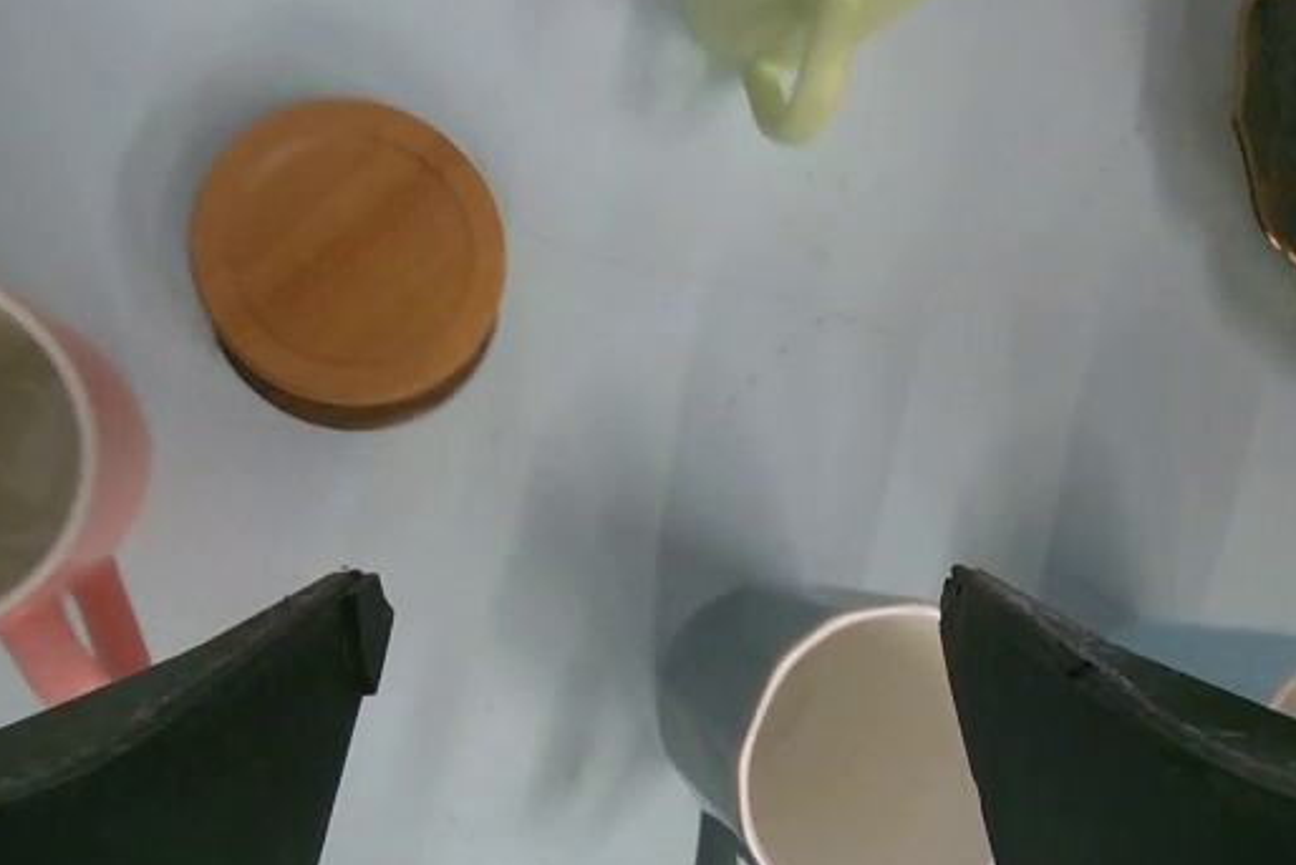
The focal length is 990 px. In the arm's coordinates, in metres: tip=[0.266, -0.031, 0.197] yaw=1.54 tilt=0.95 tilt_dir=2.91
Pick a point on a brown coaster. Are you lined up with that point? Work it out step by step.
Brown coaster: at (344, 233)
Spot straight below the gripper: (506, 559)
Gap right in the picture: about -0.051 m
Gap up in the picture: about 0.097 m
Picture right, in the arm's axes = (cos(yaw), sin(yaw)) = (cos(1.54), sin(1.54)) = (0.031, 1.000)
Picture up, in the arm's axes = (-sin(yaw), cos(yaw)) = (-1.000, 0.031)
Move = gap right * picture right + gap up * picture up = -0.051 * (0.031, 1.000) + 0.097 * (-1.000, 0.031) = (-0.099, -0.048) m
New position = tip + move = (0.266, -0.031) + (-0.099, -0.048) = (0.167, -0.079) m
Length of the move = sqrt((-0.099)^2 + (-0.048)^2) = 0.110 m
Lined up (within 0.02 m)? 0.110 >= 0.02, so no
